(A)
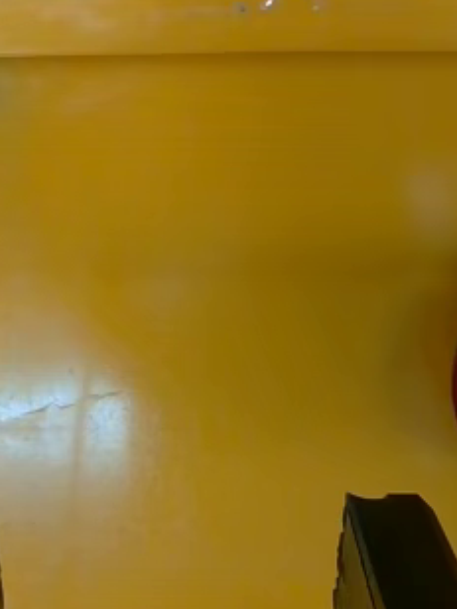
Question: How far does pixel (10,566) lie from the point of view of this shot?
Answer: 0.293 metres

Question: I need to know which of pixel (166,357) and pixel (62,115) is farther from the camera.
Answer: pixel (166,357)

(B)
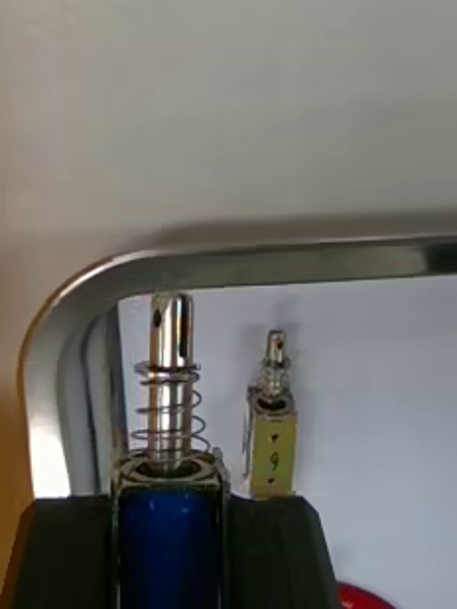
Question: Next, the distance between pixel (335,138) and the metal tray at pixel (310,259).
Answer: 0.040 metres

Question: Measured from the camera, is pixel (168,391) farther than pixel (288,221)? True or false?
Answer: false

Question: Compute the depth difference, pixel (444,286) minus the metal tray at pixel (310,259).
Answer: 0.043 metres

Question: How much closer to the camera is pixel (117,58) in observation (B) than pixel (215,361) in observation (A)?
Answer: 0.058 metres

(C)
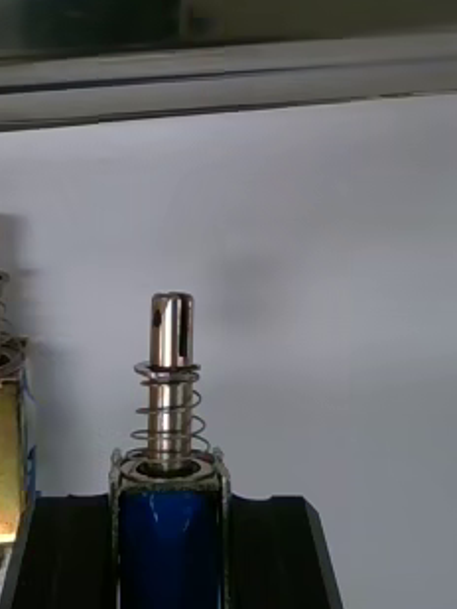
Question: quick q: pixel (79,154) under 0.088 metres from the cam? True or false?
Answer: false

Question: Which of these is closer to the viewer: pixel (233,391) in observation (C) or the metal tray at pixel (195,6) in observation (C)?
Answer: the metal tray at pixel (195,6) in observation (C)

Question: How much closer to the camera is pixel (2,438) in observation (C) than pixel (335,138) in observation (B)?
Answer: 0.093 metres

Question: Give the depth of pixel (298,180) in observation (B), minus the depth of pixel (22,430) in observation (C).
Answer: 0.096 metres

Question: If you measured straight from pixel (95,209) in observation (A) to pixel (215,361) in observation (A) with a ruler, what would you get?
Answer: 0.064 metres

